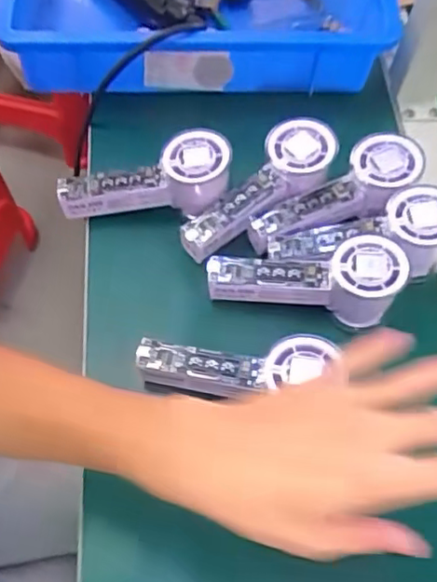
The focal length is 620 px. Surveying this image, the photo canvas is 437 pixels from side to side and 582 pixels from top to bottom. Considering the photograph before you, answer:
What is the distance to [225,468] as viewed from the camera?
296mm

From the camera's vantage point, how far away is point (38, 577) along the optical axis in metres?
0.529

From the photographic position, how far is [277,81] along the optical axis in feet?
2.082

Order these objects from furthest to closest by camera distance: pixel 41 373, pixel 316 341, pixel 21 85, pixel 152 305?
pixel 21 85, pixel 152 305, pixel 316 341, pixel 41 373

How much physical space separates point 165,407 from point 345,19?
0.520 m

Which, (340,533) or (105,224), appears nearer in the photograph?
(340,533)

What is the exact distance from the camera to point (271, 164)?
1.745 feet

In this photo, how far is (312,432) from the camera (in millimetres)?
302

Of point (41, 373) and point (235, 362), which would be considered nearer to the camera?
point (41, 373)

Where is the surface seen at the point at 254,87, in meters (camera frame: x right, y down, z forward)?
(0.035, -0.202, 0.644)

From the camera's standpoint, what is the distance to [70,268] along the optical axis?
198.6cm

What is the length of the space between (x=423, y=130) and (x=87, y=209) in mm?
344

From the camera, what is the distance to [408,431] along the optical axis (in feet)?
1.029

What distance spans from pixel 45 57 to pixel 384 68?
0.345m

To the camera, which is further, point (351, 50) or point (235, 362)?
point (351, 50)

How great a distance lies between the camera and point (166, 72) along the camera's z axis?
61.9 centimetres

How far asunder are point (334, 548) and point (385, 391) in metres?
0.086

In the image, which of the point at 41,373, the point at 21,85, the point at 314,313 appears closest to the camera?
the point at 41,373

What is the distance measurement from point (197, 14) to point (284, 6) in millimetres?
119

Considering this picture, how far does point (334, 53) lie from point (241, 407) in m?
0.402

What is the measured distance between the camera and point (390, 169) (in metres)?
0.530

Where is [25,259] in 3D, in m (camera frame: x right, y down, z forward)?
(-0.478, -0.078, 1.512)

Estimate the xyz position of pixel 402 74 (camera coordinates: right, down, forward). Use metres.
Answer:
(0.185, -0.219, 0.669)
